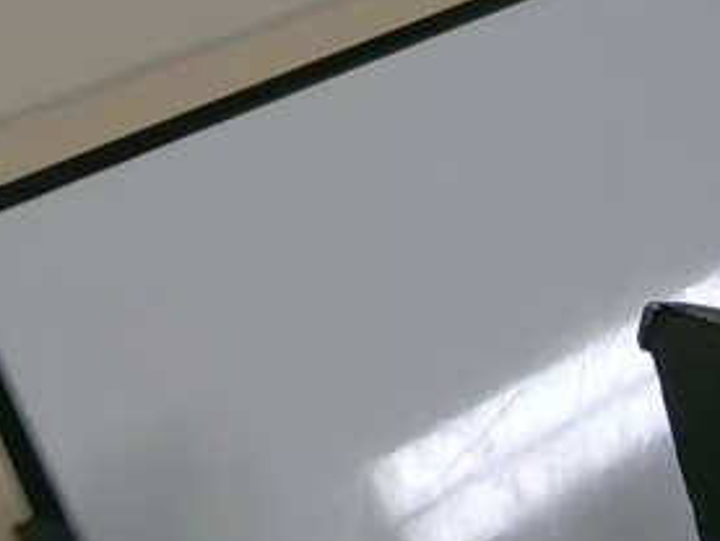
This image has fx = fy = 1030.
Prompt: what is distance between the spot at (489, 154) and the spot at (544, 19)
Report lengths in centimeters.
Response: Approximately 3.6 cm.

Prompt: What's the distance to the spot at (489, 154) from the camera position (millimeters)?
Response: Approximately 198 mm.

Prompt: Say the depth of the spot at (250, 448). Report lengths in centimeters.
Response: Approximately 16.3 cm.

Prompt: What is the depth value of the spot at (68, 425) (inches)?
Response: Approximately 6.2 in.

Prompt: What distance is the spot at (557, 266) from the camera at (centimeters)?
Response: Approximately 19.1 cm.

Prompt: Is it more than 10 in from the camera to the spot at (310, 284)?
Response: Nope.

